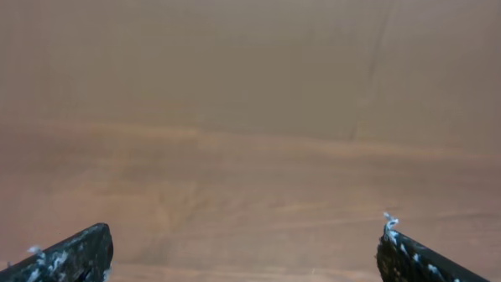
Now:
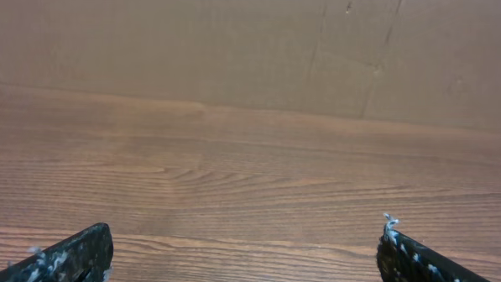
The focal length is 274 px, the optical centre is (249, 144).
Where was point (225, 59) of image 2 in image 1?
[218, 87]
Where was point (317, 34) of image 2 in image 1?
[306, 62]
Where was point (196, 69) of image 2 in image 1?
[191, 97]
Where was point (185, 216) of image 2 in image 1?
[180, 244]
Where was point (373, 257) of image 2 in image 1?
[367, 281]
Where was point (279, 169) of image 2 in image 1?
[272, 194]
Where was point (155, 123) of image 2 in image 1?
[150, 151]
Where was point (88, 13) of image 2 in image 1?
[86, 46]
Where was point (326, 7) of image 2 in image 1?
[314, 38]
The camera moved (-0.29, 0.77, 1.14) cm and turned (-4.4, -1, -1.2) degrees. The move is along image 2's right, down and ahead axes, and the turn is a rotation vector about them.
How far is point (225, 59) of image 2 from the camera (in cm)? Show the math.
Same point in image 1: (218, 87)
Lens distortion: small
With the camera's turn undone = (218, 87) rotated by (4.4, 1, 1.2) degrees = (224, 64)
Disparity in y = 64 - 59 = 5 px, too small to triangulate
Depth by eye: about 57.3 cm
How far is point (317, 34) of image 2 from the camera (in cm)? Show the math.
Same point in image 1: (306, 62)
Lens distortion: small
With the camera's turn undone = (306, 62) rotated by (4.4, 1, 1.2) degrees = (315, 39)
Disparity in y = 39 - 34 = 5 px, too small to triangulate
Depth by eye: about 55.5 cm
